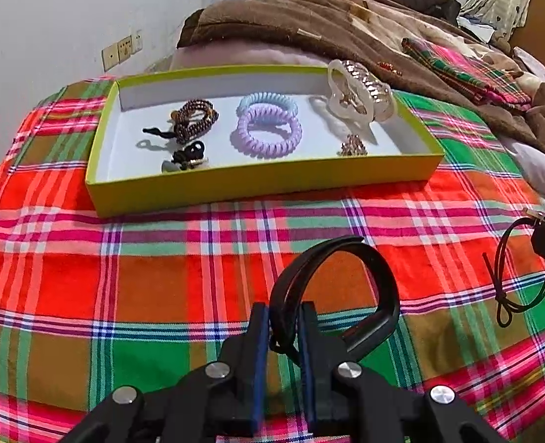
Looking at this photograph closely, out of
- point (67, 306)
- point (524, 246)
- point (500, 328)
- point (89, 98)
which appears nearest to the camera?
point (67, 306)

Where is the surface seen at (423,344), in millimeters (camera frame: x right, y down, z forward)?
(89, 73, 153)

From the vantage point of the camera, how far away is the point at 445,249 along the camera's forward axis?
0.204m

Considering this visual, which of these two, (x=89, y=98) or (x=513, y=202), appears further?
(x=89, y=98)

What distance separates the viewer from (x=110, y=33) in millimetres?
842

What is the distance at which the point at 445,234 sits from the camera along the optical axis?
21.3 centimetres

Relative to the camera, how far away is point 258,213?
0.660 ft

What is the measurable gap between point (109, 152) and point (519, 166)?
67.4 cm

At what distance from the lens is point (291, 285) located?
119 mm

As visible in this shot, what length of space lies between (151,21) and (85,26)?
0.405m

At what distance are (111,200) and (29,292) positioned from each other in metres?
0.082

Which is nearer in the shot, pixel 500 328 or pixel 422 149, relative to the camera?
pixel 500 328

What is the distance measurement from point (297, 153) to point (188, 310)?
0.151 m

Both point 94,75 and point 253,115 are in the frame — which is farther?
point 94,75

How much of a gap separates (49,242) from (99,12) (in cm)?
104.0

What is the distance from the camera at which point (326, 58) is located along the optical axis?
1.406 feet

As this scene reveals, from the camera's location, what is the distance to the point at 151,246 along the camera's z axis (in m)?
0.175

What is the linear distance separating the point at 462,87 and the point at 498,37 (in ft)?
6.635

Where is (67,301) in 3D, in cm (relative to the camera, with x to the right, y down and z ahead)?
(-12.1, 4.6, 14.4)

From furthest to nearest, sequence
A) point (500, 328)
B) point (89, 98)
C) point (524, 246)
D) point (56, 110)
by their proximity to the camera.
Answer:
point (89, 98) > point (56, 110) > point (524, 246) > point (500, 328)

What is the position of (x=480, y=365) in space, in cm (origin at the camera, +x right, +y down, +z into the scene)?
(13.6, 9.3, 14.8)

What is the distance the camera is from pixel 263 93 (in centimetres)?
28.7

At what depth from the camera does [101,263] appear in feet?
0.533
